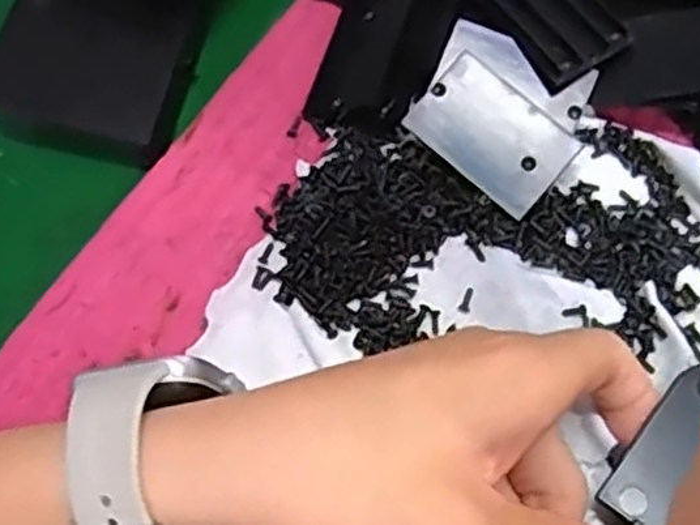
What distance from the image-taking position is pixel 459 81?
30.3 centimetres

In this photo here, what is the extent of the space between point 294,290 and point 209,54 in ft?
0.412

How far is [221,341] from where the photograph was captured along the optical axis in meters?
0.290

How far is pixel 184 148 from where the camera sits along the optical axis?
0.327 metres

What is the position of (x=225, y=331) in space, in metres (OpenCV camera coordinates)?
(-0.043, 0.024, 0.291)

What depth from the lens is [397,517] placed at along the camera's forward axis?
0.646ft

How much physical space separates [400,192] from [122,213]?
105mm

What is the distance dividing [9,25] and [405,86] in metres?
0.162

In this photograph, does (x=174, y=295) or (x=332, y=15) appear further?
(x=332, y=15)

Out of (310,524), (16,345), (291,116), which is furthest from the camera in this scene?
(291,116)

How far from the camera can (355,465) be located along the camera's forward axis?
0.198 m

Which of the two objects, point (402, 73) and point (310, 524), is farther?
point (402, 73)

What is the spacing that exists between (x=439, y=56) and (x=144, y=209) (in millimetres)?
123

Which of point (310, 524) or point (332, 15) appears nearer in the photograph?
point (310, 524)

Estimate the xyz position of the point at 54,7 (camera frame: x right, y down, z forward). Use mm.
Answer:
(-121, -105, 348)

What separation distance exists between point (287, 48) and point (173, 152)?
0.064 meters

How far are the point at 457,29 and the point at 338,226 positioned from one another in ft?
0.287

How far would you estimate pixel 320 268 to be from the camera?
293 mm

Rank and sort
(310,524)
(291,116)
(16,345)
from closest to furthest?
(310,524) < (16,345) < (291,116)

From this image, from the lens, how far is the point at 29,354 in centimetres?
29.7

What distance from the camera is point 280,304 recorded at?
0.294 meters

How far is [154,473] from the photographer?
0.204 meters

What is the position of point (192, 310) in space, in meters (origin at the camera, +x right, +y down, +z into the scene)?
(-0.056, 0.017, 0.300)
